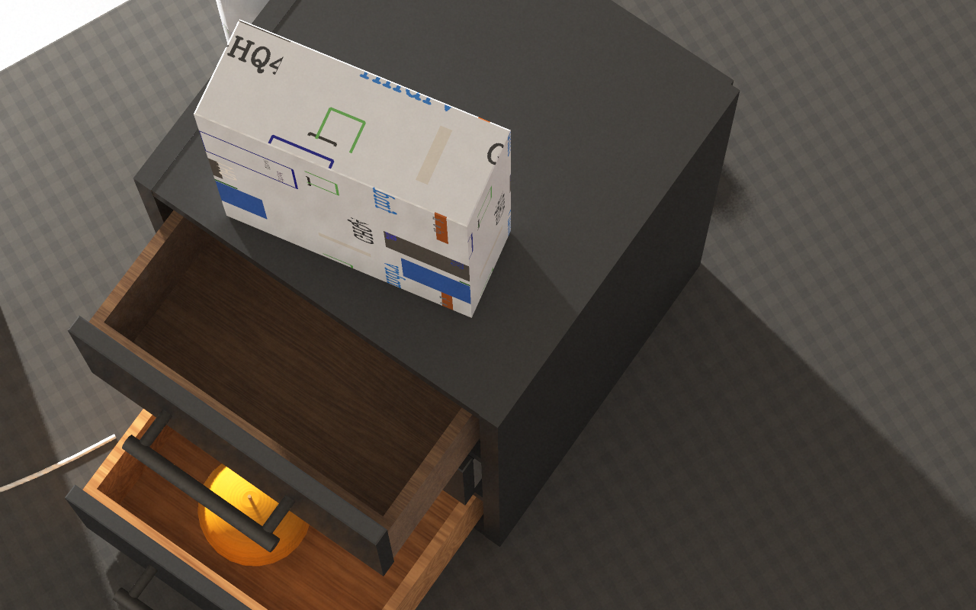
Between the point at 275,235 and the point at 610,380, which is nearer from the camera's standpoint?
the point at 275,235

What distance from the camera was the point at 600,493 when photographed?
2.234 meters

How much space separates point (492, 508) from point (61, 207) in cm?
44.6

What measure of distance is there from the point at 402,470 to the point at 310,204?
268 millimetres

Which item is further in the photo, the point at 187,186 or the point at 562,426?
the point at 562,426

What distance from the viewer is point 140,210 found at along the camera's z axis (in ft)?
7.526

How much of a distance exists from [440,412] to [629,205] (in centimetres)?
20.5

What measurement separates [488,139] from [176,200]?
11.16 inches

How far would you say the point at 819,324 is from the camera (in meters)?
2.267

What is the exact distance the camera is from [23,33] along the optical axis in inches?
129.94

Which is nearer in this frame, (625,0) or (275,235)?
(275,235)

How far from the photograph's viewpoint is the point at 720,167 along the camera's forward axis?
2.027 metres

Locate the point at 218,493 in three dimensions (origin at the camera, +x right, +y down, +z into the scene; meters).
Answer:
(-0.195, 0.137, 2.147)

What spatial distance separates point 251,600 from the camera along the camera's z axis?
210.5 cm

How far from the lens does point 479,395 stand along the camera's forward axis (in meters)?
1.832

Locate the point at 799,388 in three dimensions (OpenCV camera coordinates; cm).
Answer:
(23.7, 6.3, 225.4)

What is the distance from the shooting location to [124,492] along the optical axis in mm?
2209
